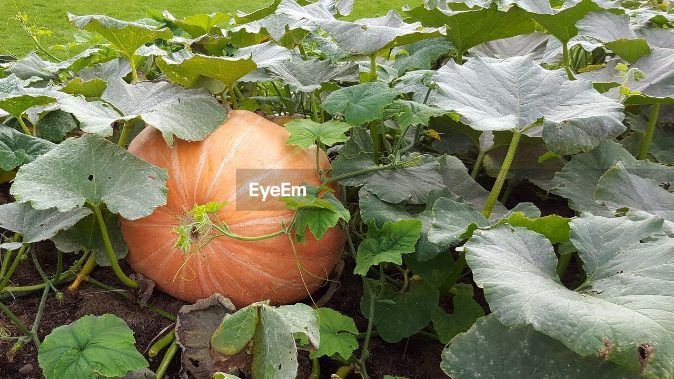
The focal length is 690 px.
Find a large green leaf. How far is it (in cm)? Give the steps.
Position in the image: (528, 102)
Opposite edges: (431, 77), (624, 127)
Size in pixels = √((624 − 431)² + (127 − 77)²) = 199 px
Real size ≈ 43.2 cm
Distance = focal length × real size / size in pixels = 690 × 43.2 / 199 = 149.8 cm
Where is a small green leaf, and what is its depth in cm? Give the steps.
Position in the image: (91, 179)
Opposite edges: (17, 175), (164, 184)
Size in pixels = √((164 − 17)² + (184 − 175)²) = 147 px
Real size ≈ 32.4 cm
Distance = focal length × real size / size in pixels = 690 × 32.4 / 147 = 152.1 cm
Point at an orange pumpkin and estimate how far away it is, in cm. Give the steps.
Position in the image: (220, 185)
Opposite edges: (141, 133), (307, 295)
Size in pixels = √((307 − 141)² + (295 − 133)²) = 232 px
Real size ≈ 56.1 cm
Distance = focal length × real size / size in pixels = 690 × 56.1 / 232 = 166.8 cm
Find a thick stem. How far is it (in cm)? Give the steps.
Position in the image: (501, 175)
Opposite edges: (485, 216), (519, 131)
Size in pixels = √((519 − 485)² + (216 − 131)²) = 92 px
Real size ≈ 20.5 cm
Distance = focal length × real size / size in pixels = 690 × 20.5 / 92 = 153.8 cm
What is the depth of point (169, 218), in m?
1.656
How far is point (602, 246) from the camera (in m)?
1.260
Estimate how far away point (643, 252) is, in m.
1.224
